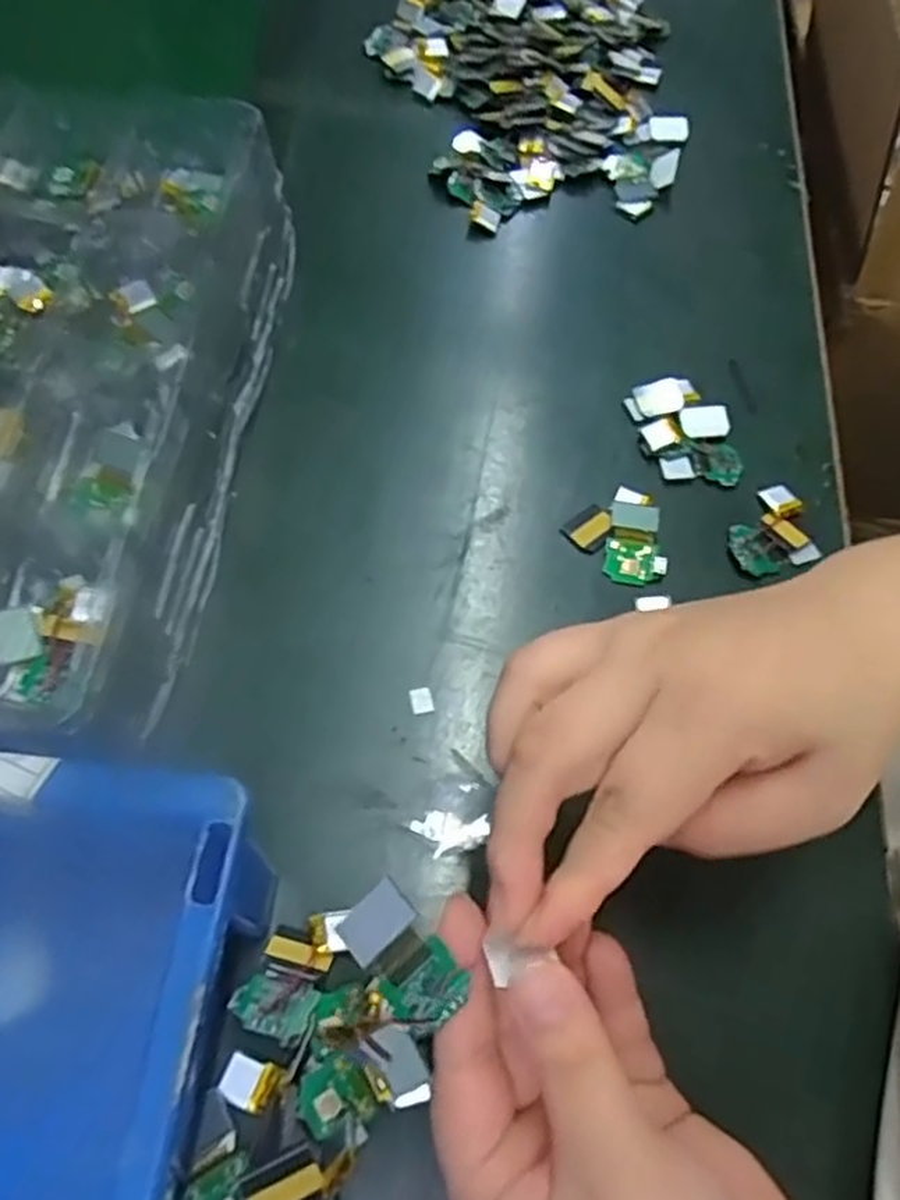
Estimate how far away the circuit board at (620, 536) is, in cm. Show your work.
Opposite edges: (591, 507), (653, 583)
True size ≈ 4.4 cm
Size in the image = sqrt((653 - 591)^2 + (583 - 507)^2) = 98 px
Focal length ≈ 850 px
Distance = focal length * true size / size in the image = 850 * 4.4 / 98 = 38.2 cm
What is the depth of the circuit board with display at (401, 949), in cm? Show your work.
Opposite edges: (354, 905), (450, 1018)
True size ≈ 4.1 cm
Size in the image = sqrt((450 - 354)^2 + (1018 - 905)^2) = 148 px
Distance = focal length * true size / size in the image = 850 * 4.1 / 148 = 23.5 cm
